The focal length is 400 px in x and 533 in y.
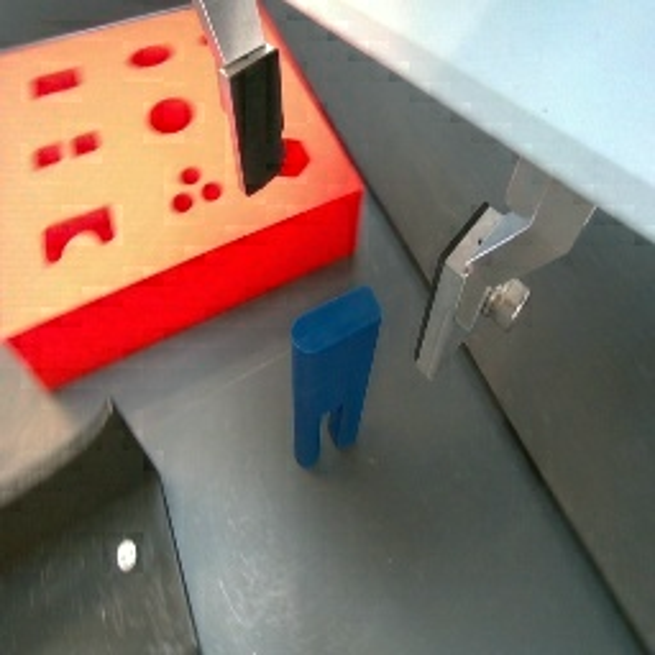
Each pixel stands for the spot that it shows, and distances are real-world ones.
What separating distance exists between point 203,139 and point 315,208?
9.7 centimetres

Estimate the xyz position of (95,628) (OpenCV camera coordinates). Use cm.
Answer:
(-11.1, 11.2, 19.7)

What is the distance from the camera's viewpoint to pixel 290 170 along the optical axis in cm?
30.6

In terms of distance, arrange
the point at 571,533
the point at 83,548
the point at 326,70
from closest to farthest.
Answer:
the point at 83,548 < the point at 571,533 < the point at 326,70

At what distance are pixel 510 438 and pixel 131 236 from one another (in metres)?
0.26

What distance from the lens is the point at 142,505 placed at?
22.3 cm

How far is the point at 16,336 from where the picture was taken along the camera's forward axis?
21.9 cm

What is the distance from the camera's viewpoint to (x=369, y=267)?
312mm

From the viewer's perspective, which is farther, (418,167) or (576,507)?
(418,167)

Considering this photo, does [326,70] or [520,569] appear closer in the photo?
[520,569]

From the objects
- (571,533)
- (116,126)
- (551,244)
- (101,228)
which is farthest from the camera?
(116,126)

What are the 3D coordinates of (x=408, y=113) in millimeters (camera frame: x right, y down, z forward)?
(71, -130, 321)

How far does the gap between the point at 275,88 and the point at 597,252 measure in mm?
199

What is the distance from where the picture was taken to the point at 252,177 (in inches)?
5.98

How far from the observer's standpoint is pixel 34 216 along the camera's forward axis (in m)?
0.25

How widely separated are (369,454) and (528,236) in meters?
0.17

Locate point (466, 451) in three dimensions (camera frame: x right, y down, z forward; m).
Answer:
(0.093, 0.059, 0.251)

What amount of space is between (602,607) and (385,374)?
153 millimetres

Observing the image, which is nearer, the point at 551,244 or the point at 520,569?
the point at 551,244

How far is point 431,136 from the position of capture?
0.31 meters

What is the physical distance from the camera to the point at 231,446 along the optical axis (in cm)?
24.6

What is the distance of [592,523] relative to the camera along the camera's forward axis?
0.22 metres

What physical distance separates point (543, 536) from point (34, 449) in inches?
12.06
